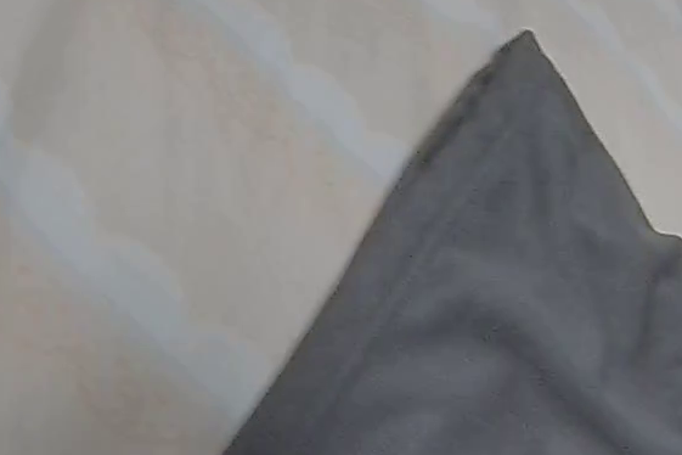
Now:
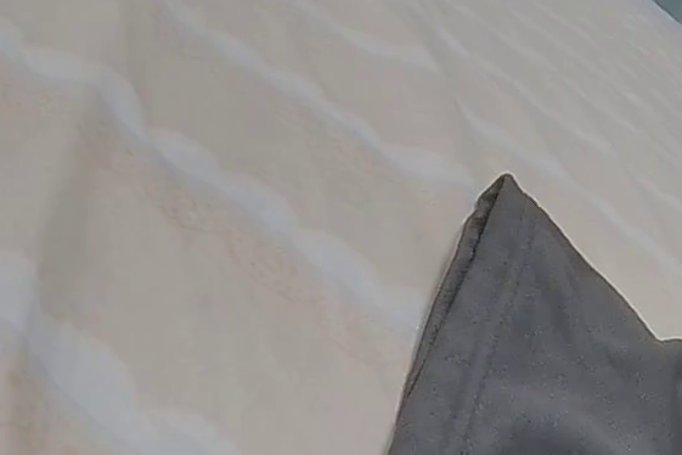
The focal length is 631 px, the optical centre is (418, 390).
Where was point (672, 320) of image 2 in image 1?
[678, 213]
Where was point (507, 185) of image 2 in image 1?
[525, 43]
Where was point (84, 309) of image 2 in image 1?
[54, 133]
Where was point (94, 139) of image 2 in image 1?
out of view
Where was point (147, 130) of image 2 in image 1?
out of view
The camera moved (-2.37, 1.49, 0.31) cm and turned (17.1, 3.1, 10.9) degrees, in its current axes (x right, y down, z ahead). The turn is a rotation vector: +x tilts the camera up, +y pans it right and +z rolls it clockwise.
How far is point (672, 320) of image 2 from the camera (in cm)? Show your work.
Match in image 1: (678, 213)
Lens distortion: too large to triangulate
Depth ≈ 27.5 cm
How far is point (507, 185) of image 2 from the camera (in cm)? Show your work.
Match in image 1: (525, 43)
Lens distortion: too large to triangulate
Depth ≈ 21.4 cm
